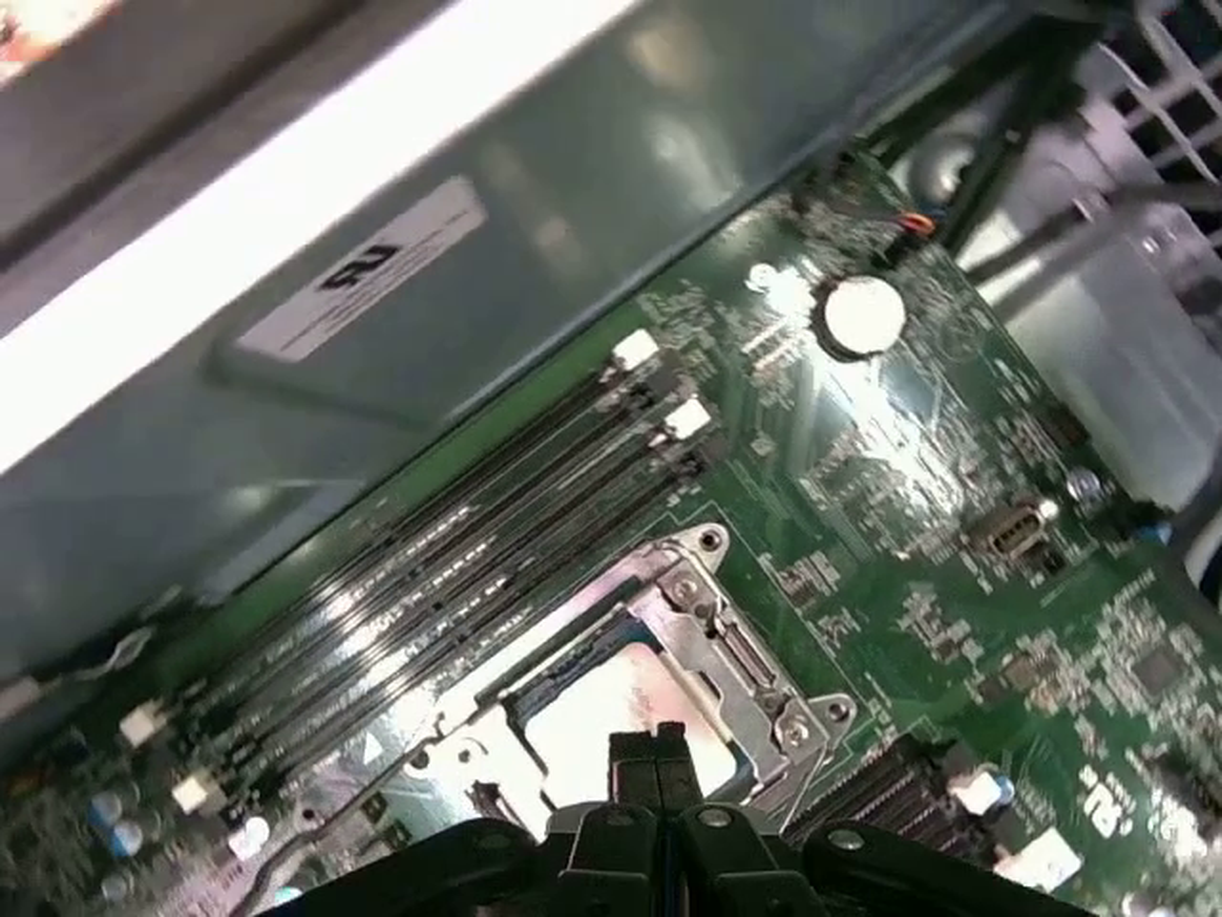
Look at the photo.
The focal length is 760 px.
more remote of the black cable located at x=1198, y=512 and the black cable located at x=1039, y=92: The black cable located at x=1039, y=92.
